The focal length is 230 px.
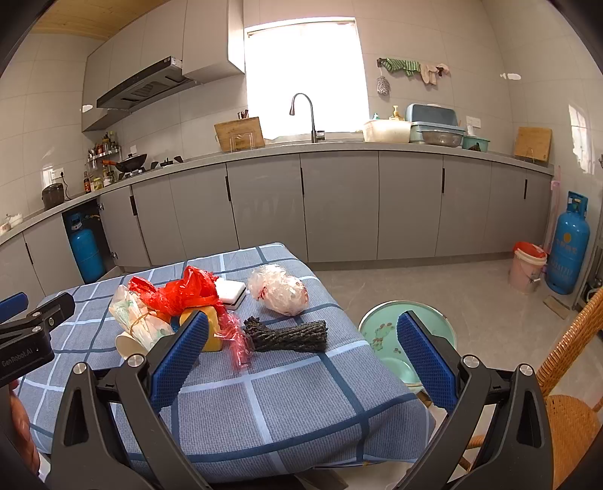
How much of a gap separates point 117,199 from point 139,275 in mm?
1349

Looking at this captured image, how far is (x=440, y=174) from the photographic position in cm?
113.5

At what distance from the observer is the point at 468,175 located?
110.9 cm

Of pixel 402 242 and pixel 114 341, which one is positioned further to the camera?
pixel 402 242

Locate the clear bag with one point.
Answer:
(279,288)

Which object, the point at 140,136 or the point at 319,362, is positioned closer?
the point at 319,362

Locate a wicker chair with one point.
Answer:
(568,400)

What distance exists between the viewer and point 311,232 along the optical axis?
1360 mm

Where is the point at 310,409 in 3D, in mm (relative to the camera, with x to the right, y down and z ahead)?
(10, 181, 214)

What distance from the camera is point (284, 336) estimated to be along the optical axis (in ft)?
0.984

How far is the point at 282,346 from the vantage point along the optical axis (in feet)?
1.001

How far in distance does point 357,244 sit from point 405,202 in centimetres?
38.3

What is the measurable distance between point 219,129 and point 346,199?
1106 mm

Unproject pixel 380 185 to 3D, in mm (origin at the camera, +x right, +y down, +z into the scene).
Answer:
(437, -345, 1209)

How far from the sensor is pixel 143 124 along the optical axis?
1638mm

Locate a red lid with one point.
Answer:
(531, 250)

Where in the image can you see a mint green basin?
(393, 341)

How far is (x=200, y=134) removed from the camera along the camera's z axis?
5.506ft

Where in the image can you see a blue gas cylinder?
[569,245]

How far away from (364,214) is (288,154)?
544mm

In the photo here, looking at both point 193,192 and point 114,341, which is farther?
point 193,192

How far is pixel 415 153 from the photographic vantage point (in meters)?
1.107
